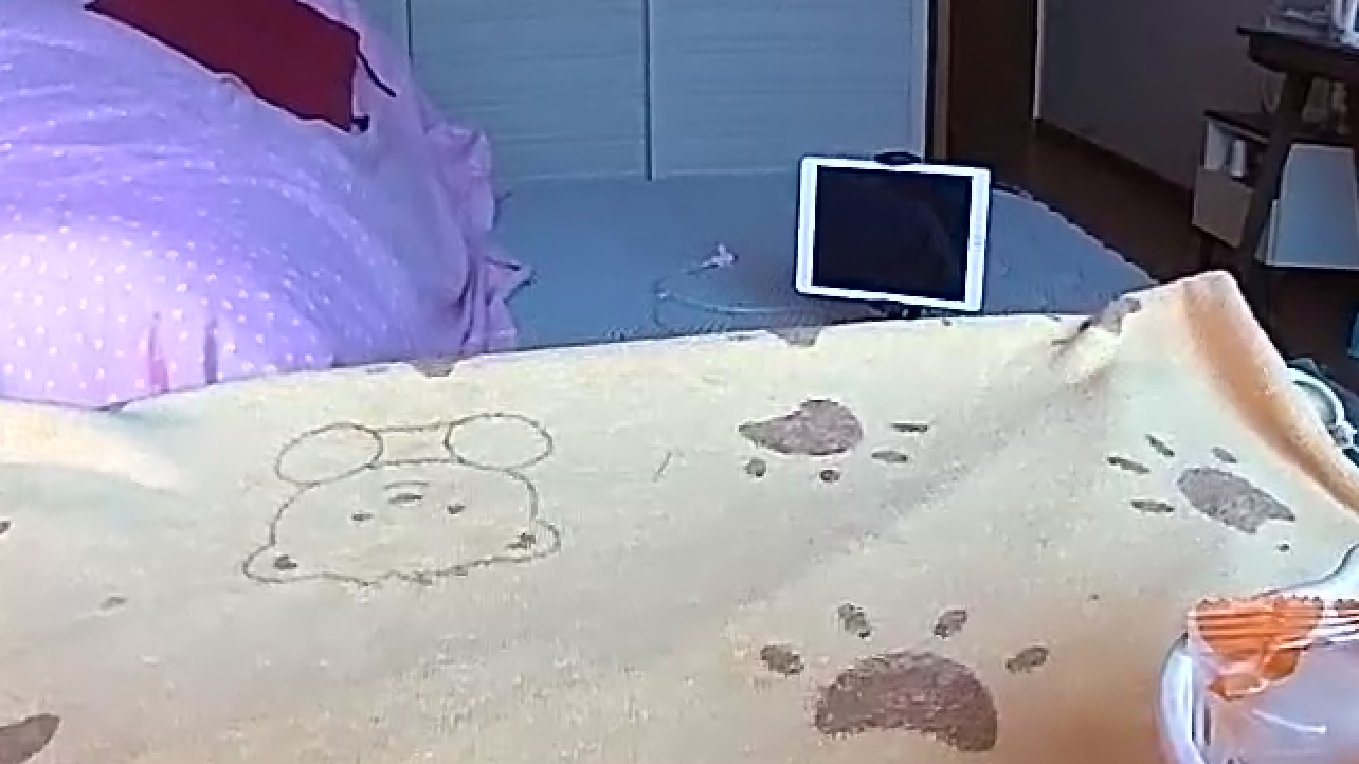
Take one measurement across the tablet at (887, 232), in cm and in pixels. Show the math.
Physical size ≈ 22.6 cm
Edges: (798, 226), (984, 240)
Apparent size = √((984 - 798)² + (240 - 226)²) = 187 px
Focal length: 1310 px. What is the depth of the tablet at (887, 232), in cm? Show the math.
Distance = focal length × physical size / apparent size = 1310 × 22.6 / 187 = 158.3 cm
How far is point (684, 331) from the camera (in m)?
1.661
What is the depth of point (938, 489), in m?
0.422
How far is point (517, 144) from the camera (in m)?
3.611
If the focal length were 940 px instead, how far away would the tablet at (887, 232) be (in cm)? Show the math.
Distance = focal length × physical size / apparent size = 940 × 22.6 / 187 = 113.6 cm
